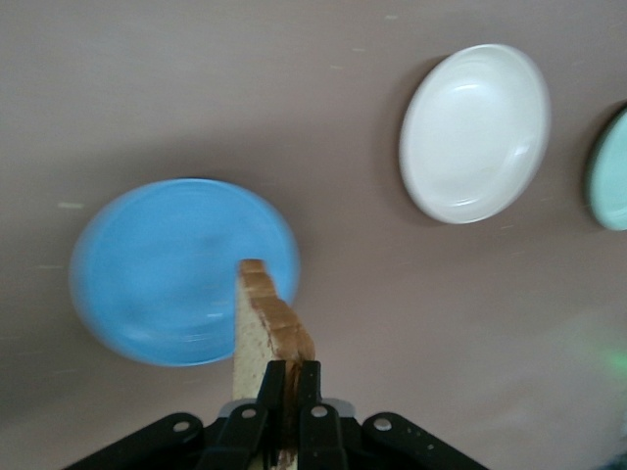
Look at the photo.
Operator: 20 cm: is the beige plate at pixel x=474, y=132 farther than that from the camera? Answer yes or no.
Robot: Yes
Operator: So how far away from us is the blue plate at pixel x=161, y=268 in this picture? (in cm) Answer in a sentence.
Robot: The image puts the blue plate at pixel x=161, y=268 at a depth of 37.9 cm.
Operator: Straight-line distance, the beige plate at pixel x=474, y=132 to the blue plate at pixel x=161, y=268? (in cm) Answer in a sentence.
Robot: From the beige plate at pixel x=474, y=132 to the blue plate at pixel x=161, y=268 it is 38.5 cm.
